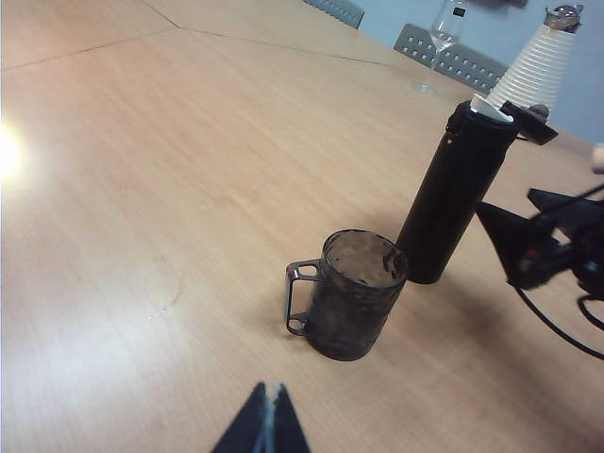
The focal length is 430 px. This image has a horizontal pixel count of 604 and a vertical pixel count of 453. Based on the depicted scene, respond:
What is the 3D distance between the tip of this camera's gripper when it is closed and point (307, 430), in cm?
26.7

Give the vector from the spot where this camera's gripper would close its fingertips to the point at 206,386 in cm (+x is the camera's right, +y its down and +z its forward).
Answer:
(-7.4, 9.0, 25.0)

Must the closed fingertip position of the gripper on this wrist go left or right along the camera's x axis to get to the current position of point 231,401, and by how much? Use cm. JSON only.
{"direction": "left", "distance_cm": 5.2}

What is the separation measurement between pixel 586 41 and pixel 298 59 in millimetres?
741

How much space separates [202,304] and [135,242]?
0.367 feet

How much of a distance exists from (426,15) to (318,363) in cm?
131.4

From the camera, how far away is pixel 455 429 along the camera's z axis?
1.186 feet

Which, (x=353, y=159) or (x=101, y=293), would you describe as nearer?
(x=101, y=293)

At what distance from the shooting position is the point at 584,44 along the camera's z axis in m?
1.10

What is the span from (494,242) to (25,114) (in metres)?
0.64

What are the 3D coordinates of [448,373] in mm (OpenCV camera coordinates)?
(132, 138, 408)

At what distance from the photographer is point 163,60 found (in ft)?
2.93

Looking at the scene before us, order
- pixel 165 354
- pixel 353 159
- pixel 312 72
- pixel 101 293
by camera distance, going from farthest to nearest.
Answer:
pixel 312 72 → pixel 353 159 → pixel 101 293 → pixel 165 354

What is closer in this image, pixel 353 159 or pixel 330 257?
pixel 330 257

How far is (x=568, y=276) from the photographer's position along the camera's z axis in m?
0.58

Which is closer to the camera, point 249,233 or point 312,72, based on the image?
point 249,233

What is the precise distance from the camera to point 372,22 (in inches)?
59.54

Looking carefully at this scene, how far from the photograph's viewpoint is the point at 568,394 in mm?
418

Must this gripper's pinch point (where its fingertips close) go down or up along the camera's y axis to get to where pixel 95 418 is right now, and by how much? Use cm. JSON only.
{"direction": "down", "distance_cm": 9.9}

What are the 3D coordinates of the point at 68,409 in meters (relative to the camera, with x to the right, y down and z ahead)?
(-0.174, 0.131, 0.309)

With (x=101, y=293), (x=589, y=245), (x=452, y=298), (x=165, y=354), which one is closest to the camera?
(x=589, y=245)

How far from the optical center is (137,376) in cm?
34.0

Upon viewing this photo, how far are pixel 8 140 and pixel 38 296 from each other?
0.956 ft

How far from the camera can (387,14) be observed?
146.8 cm

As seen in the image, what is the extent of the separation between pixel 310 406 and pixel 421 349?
134mm

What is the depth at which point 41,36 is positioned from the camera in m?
0.86

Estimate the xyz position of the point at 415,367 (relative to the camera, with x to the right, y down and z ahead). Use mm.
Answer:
(100, 132, 405)
